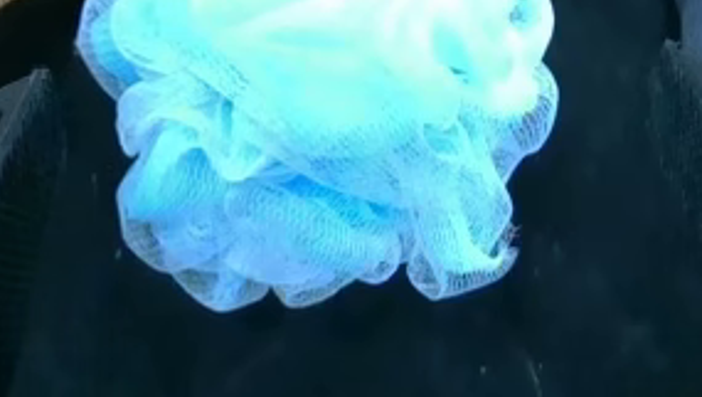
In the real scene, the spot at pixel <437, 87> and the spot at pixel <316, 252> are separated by 5.6 centimeters, point to point.
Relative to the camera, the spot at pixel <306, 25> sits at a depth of 19.5 centimeters.
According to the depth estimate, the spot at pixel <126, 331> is 25.8 centimeters from the camera.
